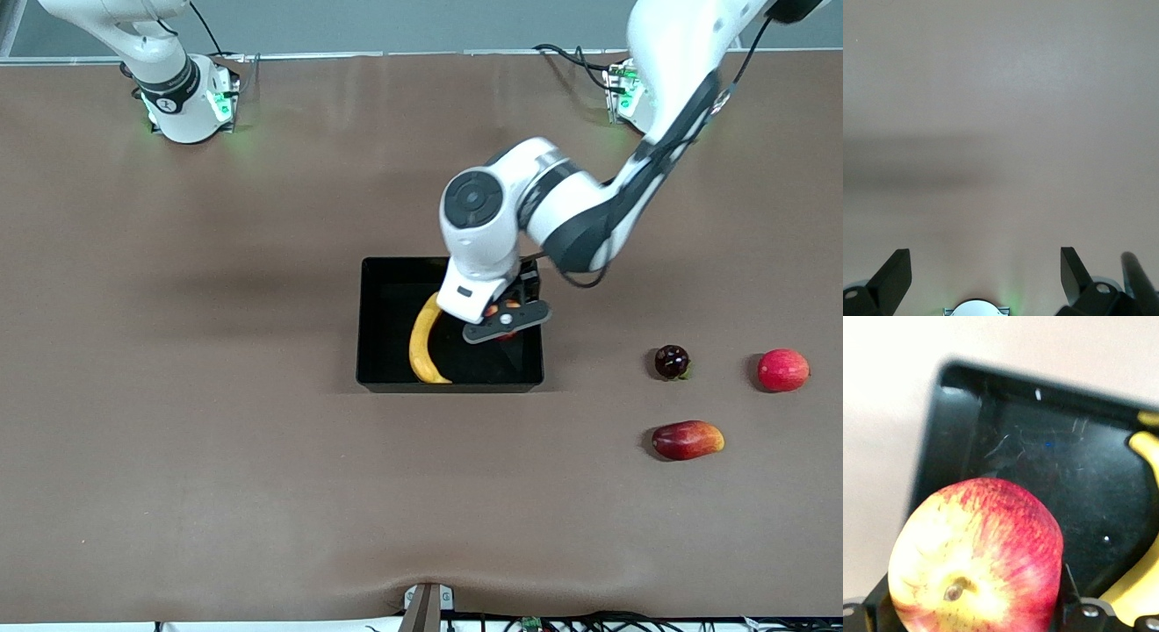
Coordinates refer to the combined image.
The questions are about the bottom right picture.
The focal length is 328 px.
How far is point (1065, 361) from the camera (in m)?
0.30
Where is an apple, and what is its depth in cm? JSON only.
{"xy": [976, 566], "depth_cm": 12.0}
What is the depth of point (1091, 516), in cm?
30.4
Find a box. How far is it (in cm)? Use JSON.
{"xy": [1005, 439], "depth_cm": 31.1}
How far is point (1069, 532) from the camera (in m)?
0.31
